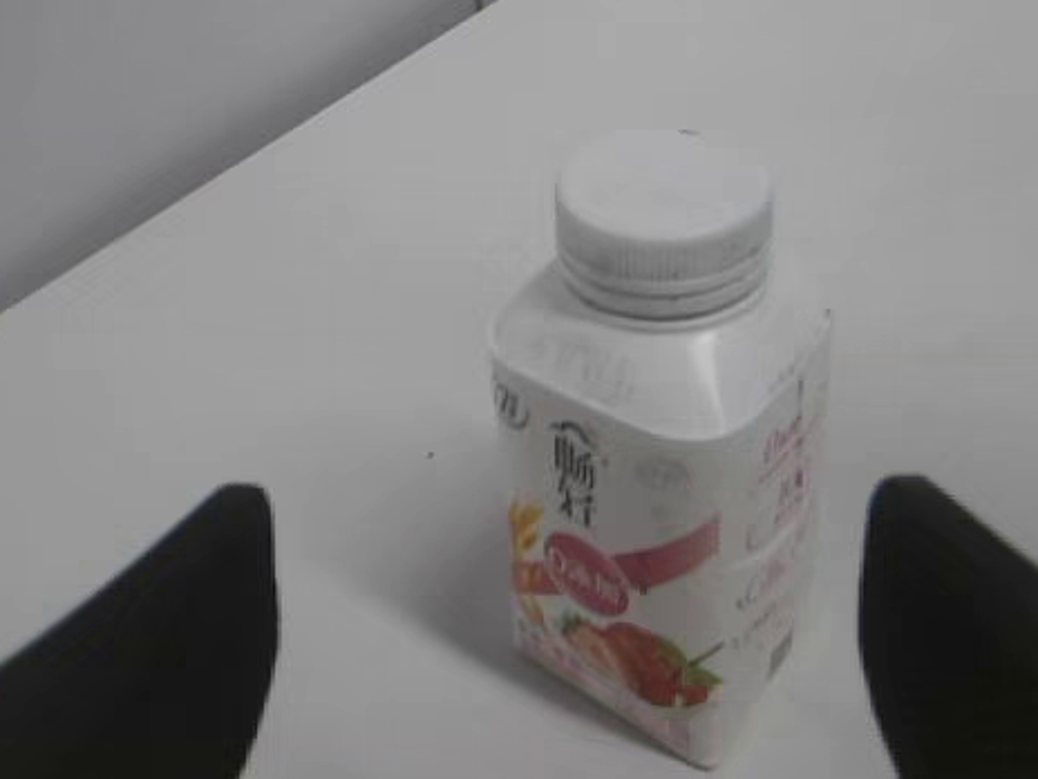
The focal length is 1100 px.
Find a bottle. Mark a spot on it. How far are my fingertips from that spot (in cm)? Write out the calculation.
Where the fingertips would meet: at (568, 561), depth ≈ 12.0 cm
Bottle: at (667, 522), depth ≈ 19.7 cm
Forward = object depth - fingertip depth = 19.7 - 12.0 = 7.7 cm
Right of the fingertips ≈ 1.9 cm
Down from the fingertips ≈ 1.6 cm
Distance = √(forward² + right² + down²) = √(7.7² + 1.9² + 1.6²) = 8.1 cm
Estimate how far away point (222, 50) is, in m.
0.471
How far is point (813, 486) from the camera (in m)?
0.225
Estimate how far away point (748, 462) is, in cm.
19.4
